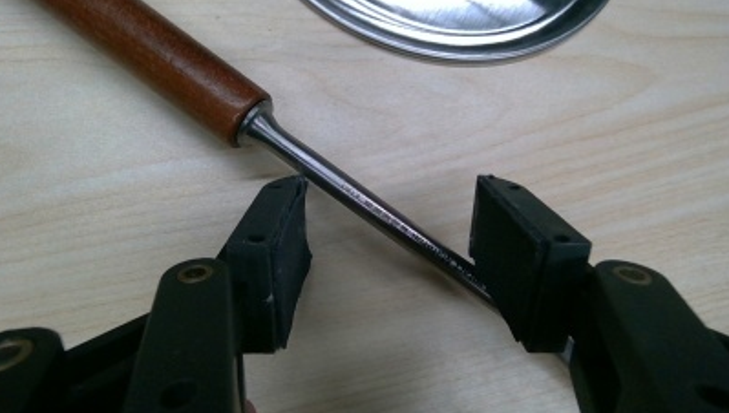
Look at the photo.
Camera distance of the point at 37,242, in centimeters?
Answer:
Around 10.3 centimeters.
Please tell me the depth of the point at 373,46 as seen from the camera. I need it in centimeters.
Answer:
Around 12.7 centimeters.
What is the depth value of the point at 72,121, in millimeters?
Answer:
Around 110 millimeters.
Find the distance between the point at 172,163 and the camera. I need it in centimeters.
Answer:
Around 11.1 centimeters.
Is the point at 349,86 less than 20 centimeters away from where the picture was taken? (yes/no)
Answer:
Yes.
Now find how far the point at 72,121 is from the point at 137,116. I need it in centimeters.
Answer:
Around 1.7 centimeters.
